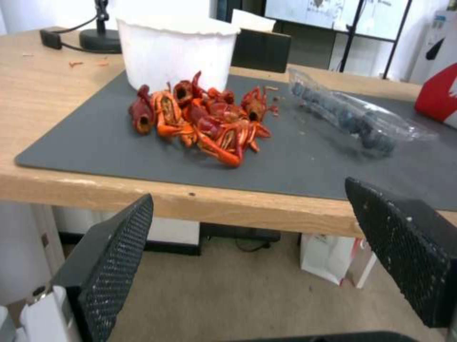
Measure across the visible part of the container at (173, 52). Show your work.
Physical size: about 18.8 cm
Edge pixels: (122, 48), (231, 58)
Apparent size = sqrt((231 - 122)^2 + (58 - 48)^2) = 109 px
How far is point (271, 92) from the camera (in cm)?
51.5
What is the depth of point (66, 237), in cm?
110.8
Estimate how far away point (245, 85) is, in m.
0.53
